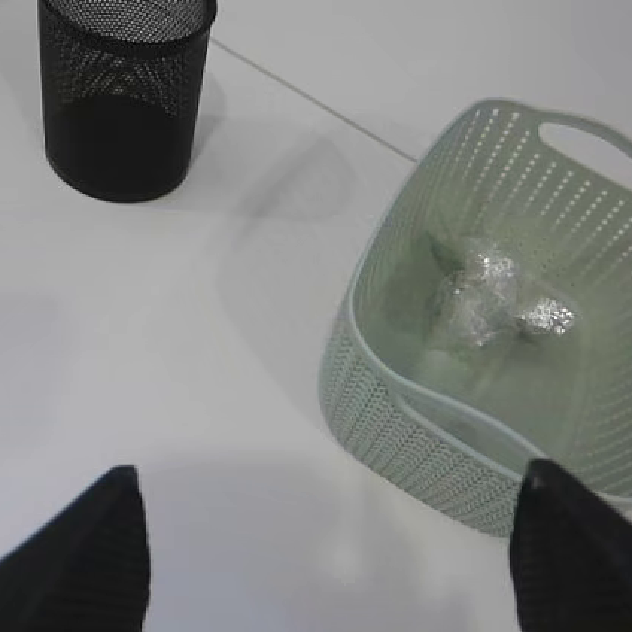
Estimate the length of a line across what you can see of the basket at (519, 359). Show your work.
Actual size ≈ 21.9 cm
Opposite edges: (443, 512), (629, 141)
Apparent size = sqrt((629 - 443)^2 + (512 - 141)^2) = 415 px
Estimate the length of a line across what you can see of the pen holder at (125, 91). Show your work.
Actual size ≈ 7.7 cm
Opposite edges: (42, 101), (198, 101)
Apparent size = 198 - 42 = 156 px
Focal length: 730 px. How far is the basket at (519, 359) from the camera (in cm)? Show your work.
Depth = focal length * actual size / apparent size = 730 * 21.9 / 415 = 38.5 cm
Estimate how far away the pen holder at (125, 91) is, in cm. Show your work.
Depth = focal length * actual size / apparent size = 730 * 7.7 / 156 = 36.0 cm
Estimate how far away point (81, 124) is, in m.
0.362
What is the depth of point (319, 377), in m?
0.371
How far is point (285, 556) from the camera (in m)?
0.317
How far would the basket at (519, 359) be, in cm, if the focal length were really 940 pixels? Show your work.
Depth = focal length * actual size / apparent size = 940 * 21.9 / 415 = 49.6 cm
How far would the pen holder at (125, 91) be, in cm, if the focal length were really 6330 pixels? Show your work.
Depth = focal length * actual size / apparent size = 6330 * 7.7 / 156 = 312.4 cm
